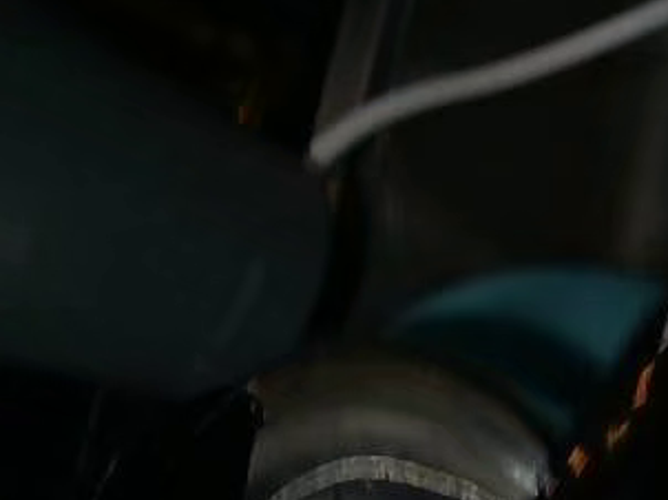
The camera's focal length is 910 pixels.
range to the spot at [576, 133]: 15.4 in
distance between the spot at [268, 275] and the spot at [251, 164]: 1.5 in
the spot at [268, 275] z distance from camera: 12.4 in
